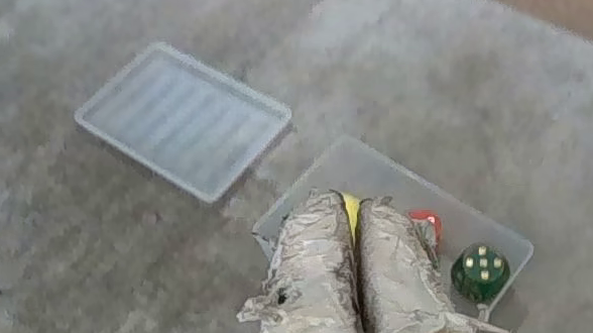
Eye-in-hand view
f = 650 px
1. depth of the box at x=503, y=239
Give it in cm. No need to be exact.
73cm.
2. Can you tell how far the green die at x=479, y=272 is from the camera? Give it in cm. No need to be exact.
71cm.
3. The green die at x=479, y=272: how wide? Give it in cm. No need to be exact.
6cm.
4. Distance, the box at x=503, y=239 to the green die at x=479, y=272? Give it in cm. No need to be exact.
6cm.
